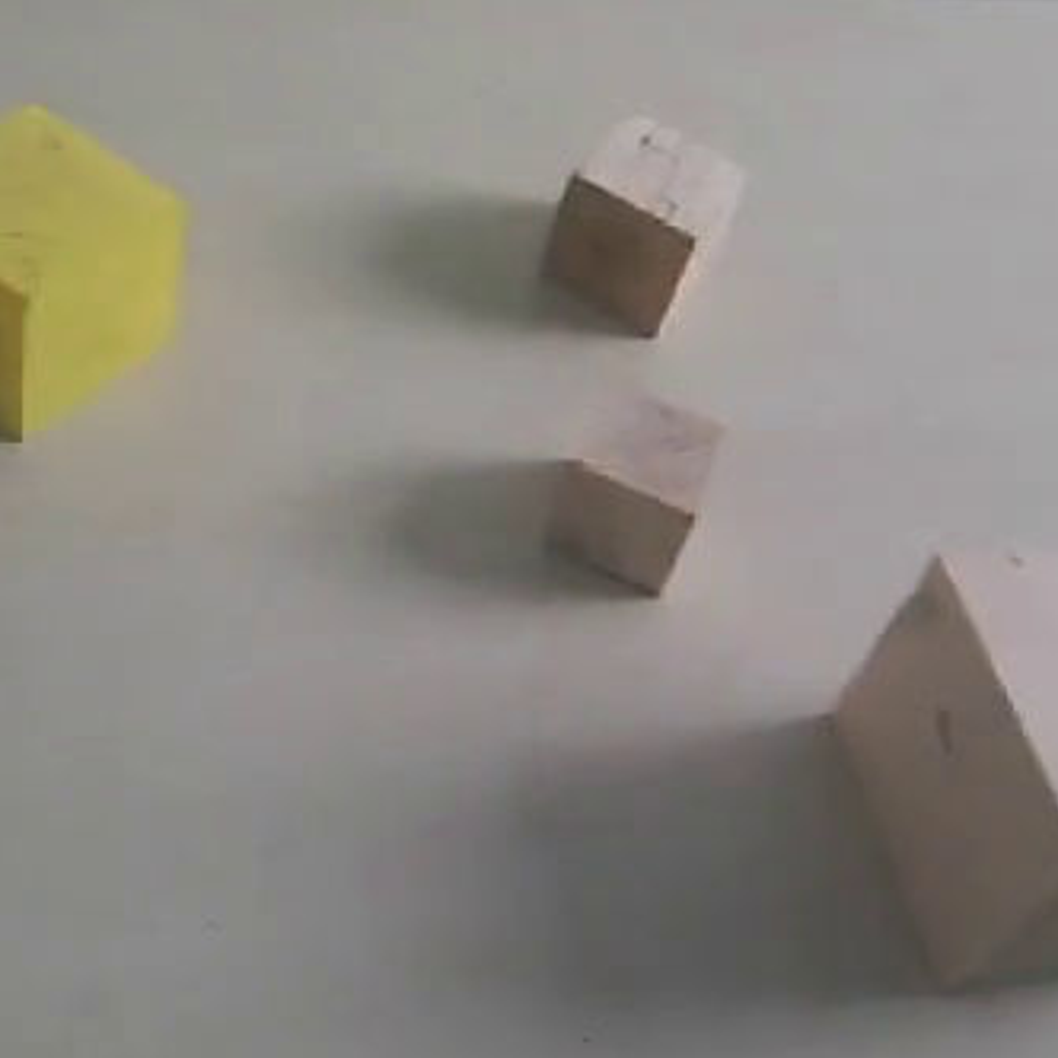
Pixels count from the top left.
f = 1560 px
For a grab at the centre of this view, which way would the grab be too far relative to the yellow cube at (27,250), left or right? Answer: Right.
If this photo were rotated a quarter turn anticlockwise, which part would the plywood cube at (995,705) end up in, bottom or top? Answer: Top.
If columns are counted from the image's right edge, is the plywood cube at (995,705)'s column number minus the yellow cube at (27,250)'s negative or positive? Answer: Negative.
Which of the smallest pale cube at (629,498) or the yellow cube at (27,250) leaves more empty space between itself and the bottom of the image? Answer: The yellow cube.
